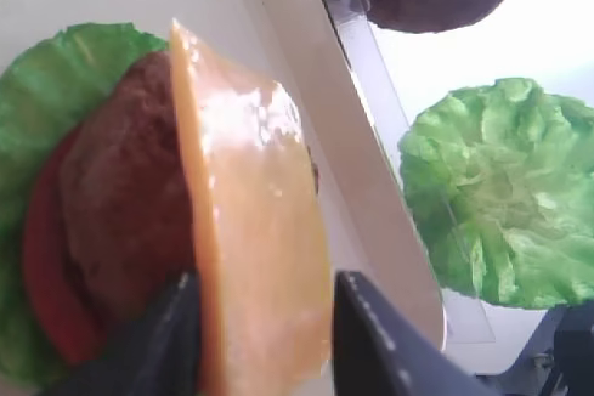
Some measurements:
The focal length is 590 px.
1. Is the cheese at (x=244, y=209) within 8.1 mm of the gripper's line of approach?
no
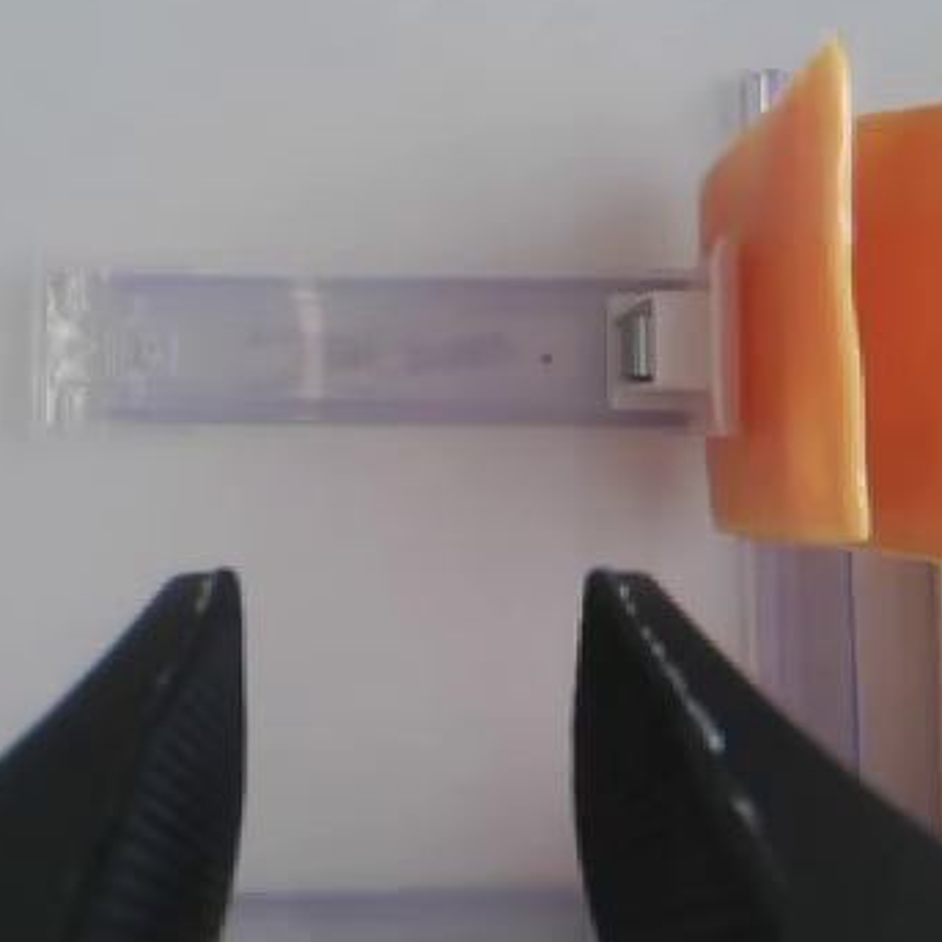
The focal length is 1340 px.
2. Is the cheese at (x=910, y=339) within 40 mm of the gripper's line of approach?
no
